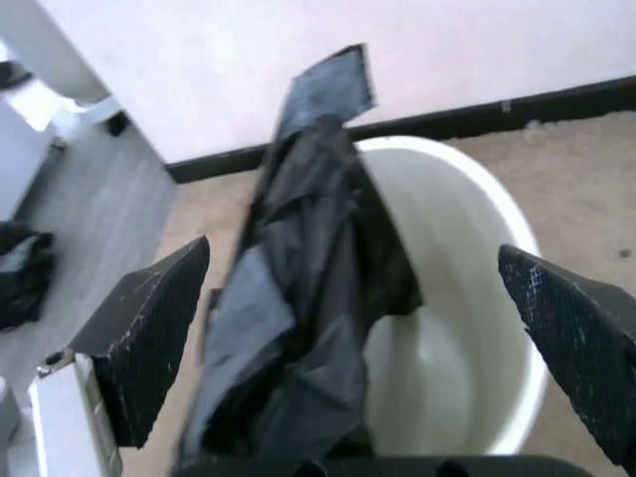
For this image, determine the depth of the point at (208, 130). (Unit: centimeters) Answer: ~75 centimeters
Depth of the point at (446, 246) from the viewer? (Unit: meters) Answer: ~0.36 meters
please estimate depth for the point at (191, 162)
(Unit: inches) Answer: ~33 inches
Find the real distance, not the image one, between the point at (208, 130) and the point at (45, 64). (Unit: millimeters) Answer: ~602 millimeters
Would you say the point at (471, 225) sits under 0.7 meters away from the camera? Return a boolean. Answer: true
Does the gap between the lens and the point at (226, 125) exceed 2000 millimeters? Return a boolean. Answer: false
